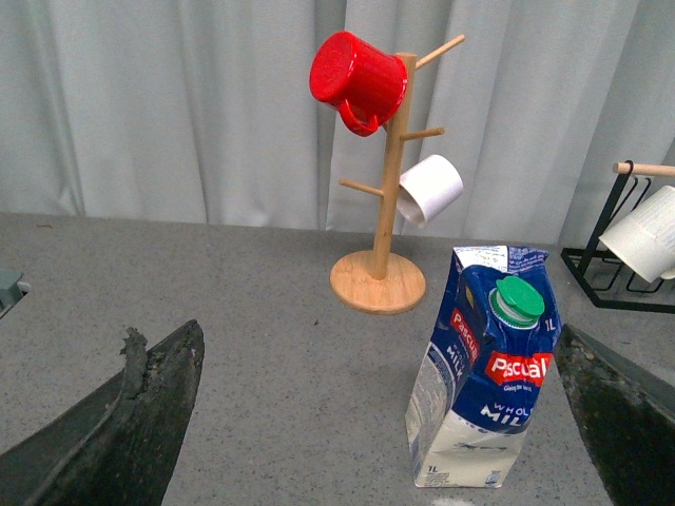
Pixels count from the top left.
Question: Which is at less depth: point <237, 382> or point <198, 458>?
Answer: point <198, 458>

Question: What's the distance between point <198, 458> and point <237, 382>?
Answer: about 8.6 cm

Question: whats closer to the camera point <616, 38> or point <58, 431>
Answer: point <58, 431>

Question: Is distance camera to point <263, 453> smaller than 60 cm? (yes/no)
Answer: yes

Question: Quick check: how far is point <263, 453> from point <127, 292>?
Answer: about 29.7 cm

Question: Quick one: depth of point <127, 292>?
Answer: about 54.2 cm

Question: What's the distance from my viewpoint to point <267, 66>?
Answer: about 56.3 cm

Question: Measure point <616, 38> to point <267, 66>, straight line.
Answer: about 45.3 cm

